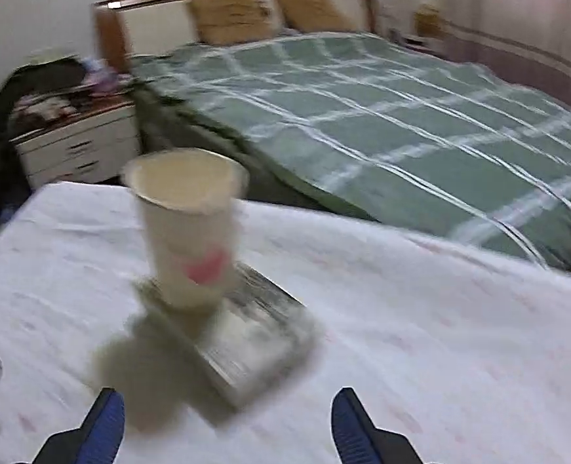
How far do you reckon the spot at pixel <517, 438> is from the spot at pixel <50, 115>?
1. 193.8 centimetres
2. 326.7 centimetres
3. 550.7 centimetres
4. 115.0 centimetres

1

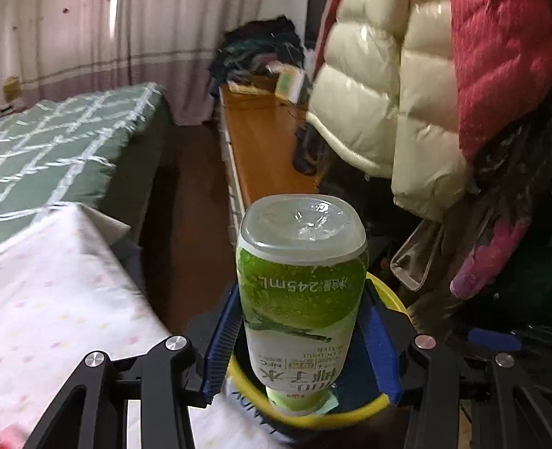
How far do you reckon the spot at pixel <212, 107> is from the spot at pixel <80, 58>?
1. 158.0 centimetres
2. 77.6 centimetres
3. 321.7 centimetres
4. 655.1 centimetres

1

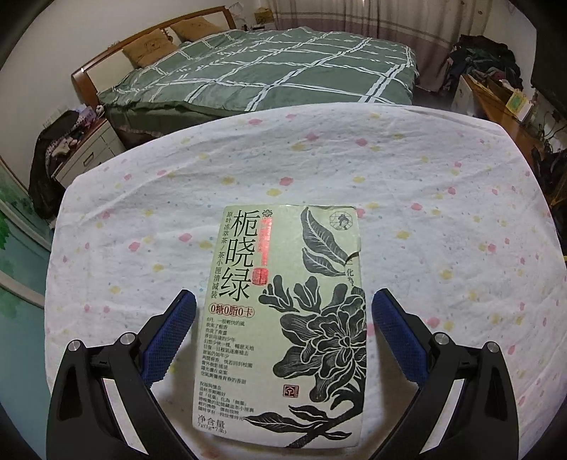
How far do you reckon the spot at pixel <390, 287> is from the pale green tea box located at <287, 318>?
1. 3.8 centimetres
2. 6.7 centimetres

2

